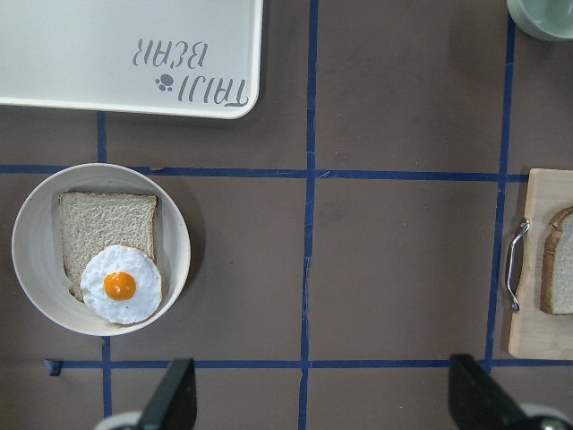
Is the distance from the camera to the surface at x=485, y=411 smaller than the distance from the camera to the surface at x=532, y=135? Write 1 for yes and 0 for no.
=> 1
Now find how far the surface at x=226, y=398 is from the surface at x=485, y=411. [mm] Just the number.
=> 466
How much distance lies between the surface at x=200, y=365 and the surface at x=454, y=213, point to point (mm)? Just the number.
=> 369
How far is the surface at x=55, y=168 from me, looking through this camera (mm)? Just the number.
=> 489
Between the surface at x=55, y=168 and the surface at x=359, y=311, how far is it (mm)? Just the number.
=> 405
Where along the depth axis is the surface at x=359, y=311, counting from the camera (mm)? Just the number.
=> 523
Estimate depth: the surface at x=200, y=365. [mm] Just the number.
=> 521
How far is the surface at x=454, y=213 from where the picture was taken (mm)? Just the number.
=> 516
